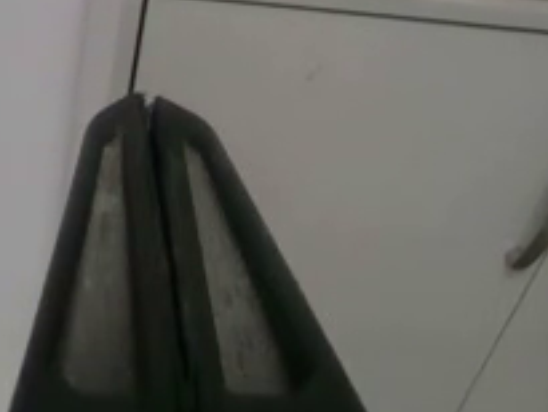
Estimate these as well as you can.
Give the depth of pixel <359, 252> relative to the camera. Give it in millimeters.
551
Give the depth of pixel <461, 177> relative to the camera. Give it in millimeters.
529
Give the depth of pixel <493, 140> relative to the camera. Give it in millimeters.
518
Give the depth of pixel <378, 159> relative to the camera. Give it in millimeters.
506
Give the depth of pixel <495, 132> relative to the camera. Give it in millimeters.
514
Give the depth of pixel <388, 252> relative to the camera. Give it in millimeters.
557
